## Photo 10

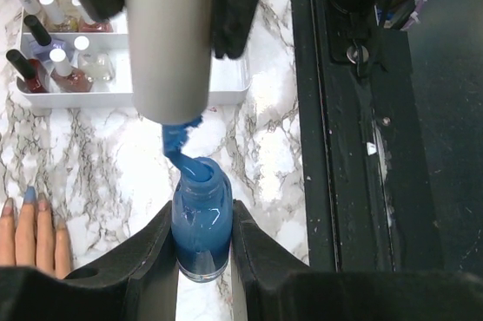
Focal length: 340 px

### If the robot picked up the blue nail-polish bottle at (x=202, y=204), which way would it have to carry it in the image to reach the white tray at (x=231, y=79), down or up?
Up

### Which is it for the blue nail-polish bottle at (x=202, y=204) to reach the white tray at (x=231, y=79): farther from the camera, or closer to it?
Farther

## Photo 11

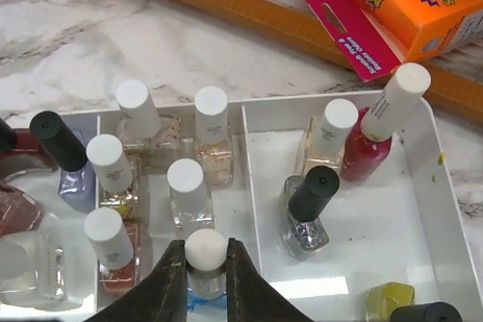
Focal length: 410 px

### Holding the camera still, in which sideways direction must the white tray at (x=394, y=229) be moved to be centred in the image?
Left

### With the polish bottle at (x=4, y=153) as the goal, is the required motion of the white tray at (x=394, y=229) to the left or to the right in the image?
Left

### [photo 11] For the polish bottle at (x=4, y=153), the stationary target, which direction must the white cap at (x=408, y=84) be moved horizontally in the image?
Left

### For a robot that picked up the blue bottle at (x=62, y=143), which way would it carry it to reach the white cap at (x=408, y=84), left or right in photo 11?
Right

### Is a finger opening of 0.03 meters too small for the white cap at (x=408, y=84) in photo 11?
No

